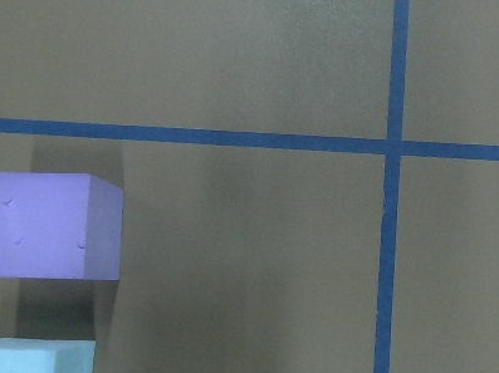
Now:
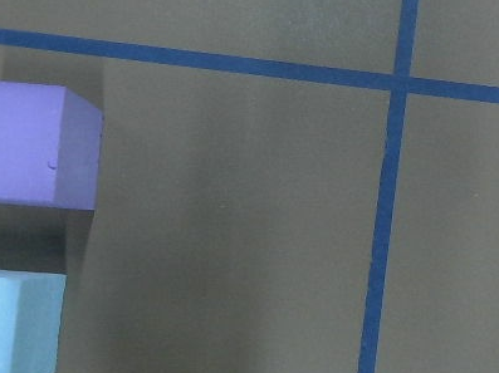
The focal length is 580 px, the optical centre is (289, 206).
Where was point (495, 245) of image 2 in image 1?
[493, 292]
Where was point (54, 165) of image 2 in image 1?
[83, 244]
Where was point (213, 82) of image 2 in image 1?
[222, 156]
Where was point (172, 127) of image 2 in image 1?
[187, 199]
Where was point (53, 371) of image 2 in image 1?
out of view
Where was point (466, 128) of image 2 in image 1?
[458, 185]
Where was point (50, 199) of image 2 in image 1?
[80, 275]
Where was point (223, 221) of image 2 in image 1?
[237, 284]
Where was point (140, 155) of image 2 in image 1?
[158, 226]
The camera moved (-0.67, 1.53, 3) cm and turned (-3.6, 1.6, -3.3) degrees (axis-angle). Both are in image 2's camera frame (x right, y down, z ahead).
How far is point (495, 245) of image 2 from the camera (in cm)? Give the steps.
Match in image 1: (493, 292)
Lens distortion: small
Corrected for the turn = (493, 292) rotated by (3.6, -1.6, 3.3) degrees = (469, 265)
Disparity in x = 469 - 495 = -26 px
Pixels from centre = 469 - 289 = 180 px
Depth = (focal length · move right - pixels from centre · move ahead) / disparity = (580 · (-0.67) - 180 · 3) / (-26) = (-388.6 - 540) / (-26) = -928.6 / (-26) = 35.7 cm
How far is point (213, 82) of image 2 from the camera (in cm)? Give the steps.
Match in image 1: (222, 156)
Lens distortion: small
Corrected for the turn = (222, 156) rotated by (3.6, -1.6, 3.3) degrees = (209, 115)
Disparity in y = 115 - 82 = 33 px
Pixels from centre = 115 - 206 = -91 px
Depth = (focal length · move down - pixels from centre · move ahead) / disparity = (580 · 1.53 - (-91) · 3) / 33 = (887.4 - (-273)) / 33 = 1160.4 / 33 = 35.2 cm
